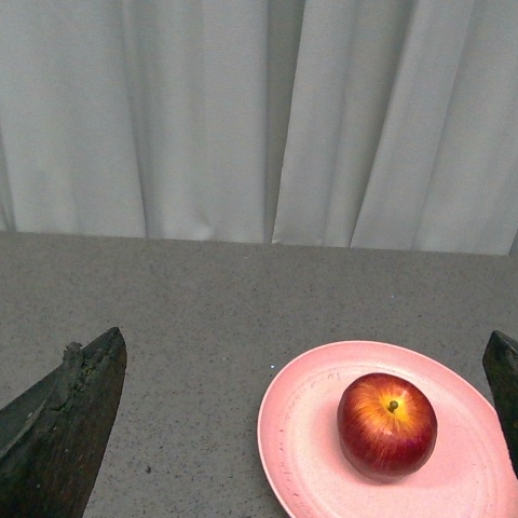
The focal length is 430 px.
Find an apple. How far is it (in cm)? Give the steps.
Position in the image: (386, 424)
Endpoints: (340, 437), (435, 414)
Apparent size = sqrt((435 - 340)^2 + (437 - 414)^2) = 98 px
Actual size ≈ 7.9 cm
Depth = focal length * actual size / apparent size = 430 * 7.9 / 98 = 34.7 cm
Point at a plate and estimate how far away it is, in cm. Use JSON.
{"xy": [295, 431], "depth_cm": 39.9}
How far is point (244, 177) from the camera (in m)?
0.637
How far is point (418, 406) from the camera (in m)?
0.347
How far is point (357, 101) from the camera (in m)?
0.584
